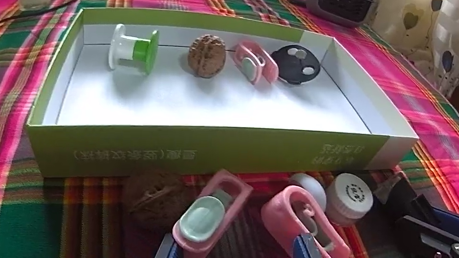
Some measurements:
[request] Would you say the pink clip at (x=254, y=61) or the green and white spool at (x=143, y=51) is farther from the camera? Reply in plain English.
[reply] That would be the pink clip.
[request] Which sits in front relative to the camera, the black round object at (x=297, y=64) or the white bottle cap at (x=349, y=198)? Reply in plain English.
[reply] That's the white bottle cap.
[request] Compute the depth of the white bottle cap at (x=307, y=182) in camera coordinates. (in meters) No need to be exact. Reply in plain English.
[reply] It's roughly 0.15m from the lens.
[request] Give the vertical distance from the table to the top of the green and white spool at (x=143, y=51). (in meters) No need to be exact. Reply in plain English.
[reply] Its top is 0.03m up.
